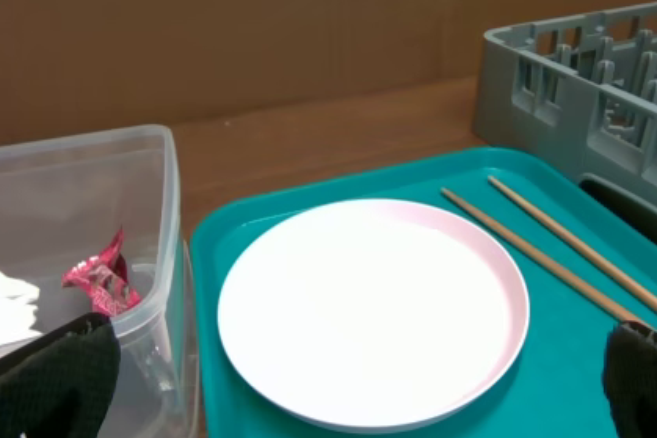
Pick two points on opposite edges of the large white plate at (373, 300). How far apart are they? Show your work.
True size ~ 17.8 cm
Edge pixels: (218, 316), (527, 316)
Size in pixels = 527 - 218 = 309 px
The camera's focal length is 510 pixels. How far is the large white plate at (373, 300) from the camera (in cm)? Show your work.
Distance = focal length * true size / size in pixels = 510 * 17.8 / 309 = 29.4 cm
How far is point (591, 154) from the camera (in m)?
0.399
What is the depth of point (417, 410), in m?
0.255
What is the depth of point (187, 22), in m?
0.544
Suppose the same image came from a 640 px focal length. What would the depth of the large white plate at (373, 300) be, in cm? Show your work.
Distance = focal length * true size / size in pixels = 640 * 17.8 / 309 = 36.9 cm
